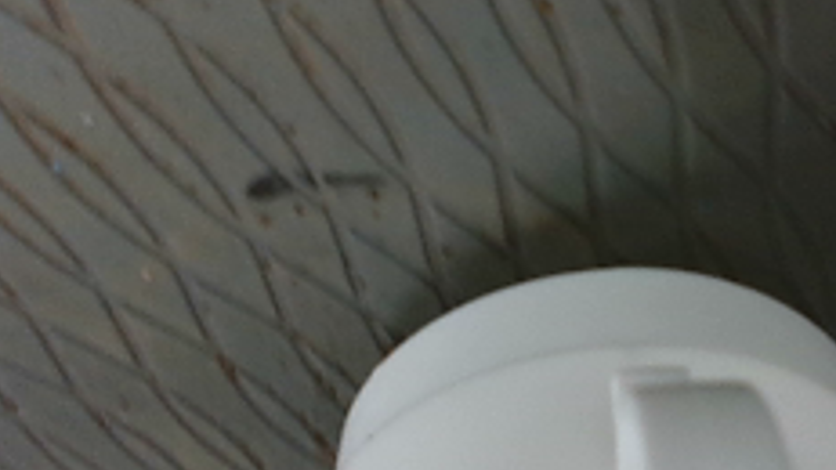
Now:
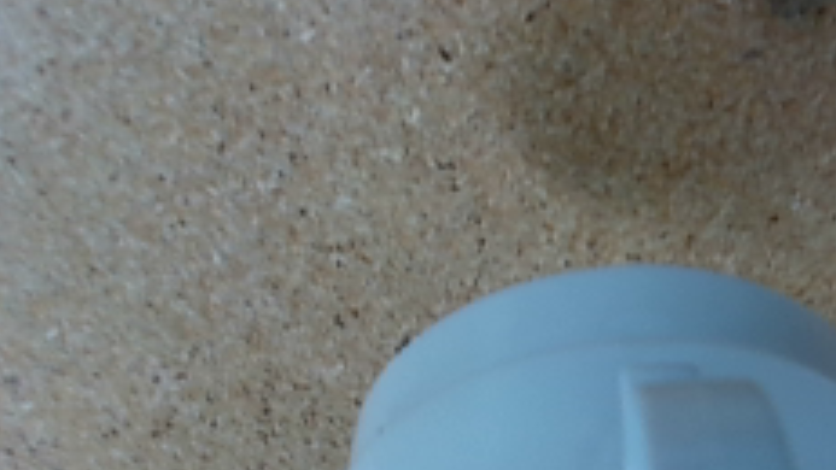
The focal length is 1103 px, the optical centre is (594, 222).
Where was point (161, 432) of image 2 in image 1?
out of view
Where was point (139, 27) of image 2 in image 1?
out of view
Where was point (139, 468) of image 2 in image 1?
out of view
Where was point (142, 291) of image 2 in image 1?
out of view
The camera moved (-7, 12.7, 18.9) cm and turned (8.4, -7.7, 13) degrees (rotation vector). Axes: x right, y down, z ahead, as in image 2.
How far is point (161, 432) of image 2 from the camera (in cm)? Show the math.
In image 1: out of view, so can't triangulate
Depth ≈ 24.1 cm
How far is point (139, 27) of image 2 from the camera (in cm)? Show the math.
In image 1: out of view, so can't triangulate
Depth ≈ 18.7 cm
